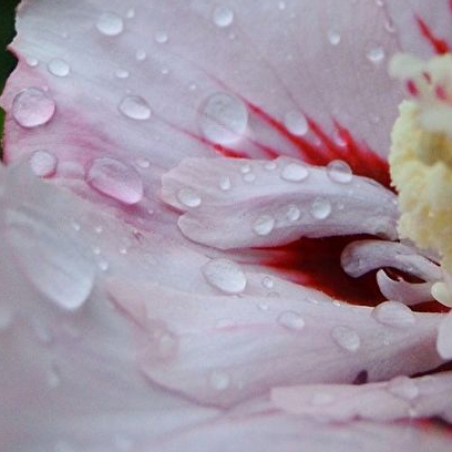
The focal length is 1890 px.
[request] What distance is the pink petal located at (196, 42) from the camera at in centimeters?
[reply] 16.3 cm
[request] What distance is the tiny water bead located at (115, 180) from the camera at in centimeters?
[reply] 15.7 cm
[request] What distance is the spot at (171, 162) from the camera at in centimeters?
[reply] 16.0 cm
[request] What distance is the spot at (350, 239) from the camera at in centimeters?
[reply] 16.4 cm
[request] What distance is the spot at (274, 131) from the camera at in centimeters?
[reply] 16.5 cm
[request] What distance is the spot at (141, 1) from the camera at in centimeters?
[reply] 16.3 cm
